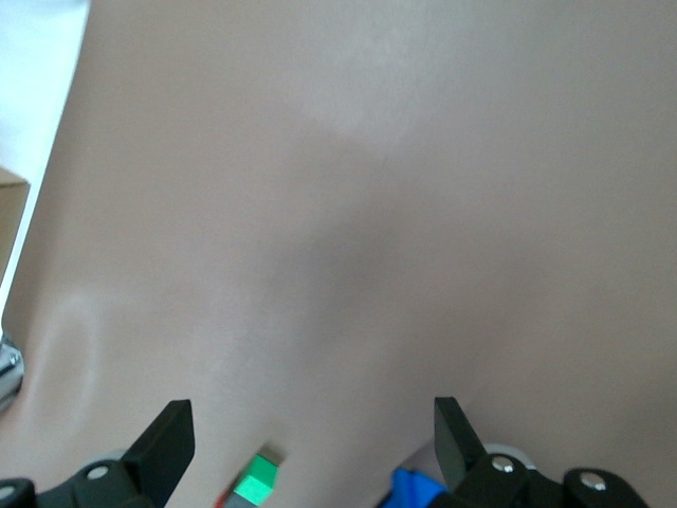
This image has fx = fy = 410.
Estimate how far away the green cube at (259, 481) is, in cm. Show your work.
Real size ≈ 4.3 cm
Edge pixels: (243, 471), (272, 489)
Size in the image = sqrt((272 - 243)^2 + (489 - 471)^2) = 34 px
Depth = focal length * real size / size in the image = 410 * 4.3 / 34 = 51.9 cm
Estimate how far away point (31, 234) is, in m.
0.450
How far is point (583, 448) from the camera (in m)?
0.506
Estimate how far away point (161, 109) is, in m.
0.406
